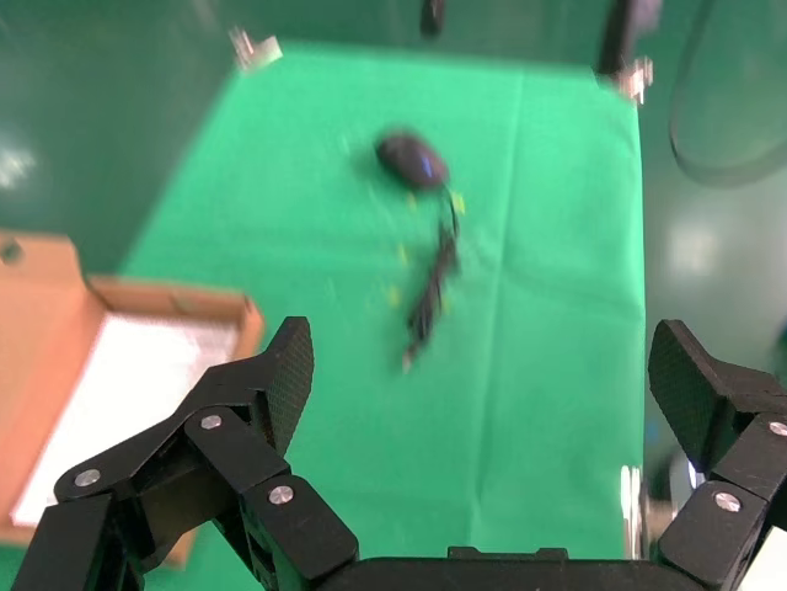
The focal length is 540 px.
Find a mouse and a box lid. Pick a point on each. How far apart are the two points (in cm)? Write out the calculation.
Mouse: pixel (410, 159), depth ≈ 62.0 cm
Box lid: pixel (7, 288), depth ≈ 53.4 cm
Offset across the image ≈ 42.6 cm
Depth offset = 62.0 − 53.4 = 8.6 cm
Straight-line distance = √(offset across the image² + depth offset²) = √(42.6² + 8.6²) = 43.5 cm
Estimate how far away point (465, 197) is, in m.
0.642
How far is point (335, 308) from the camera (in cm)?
56.5
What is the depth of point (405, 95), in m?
0.733
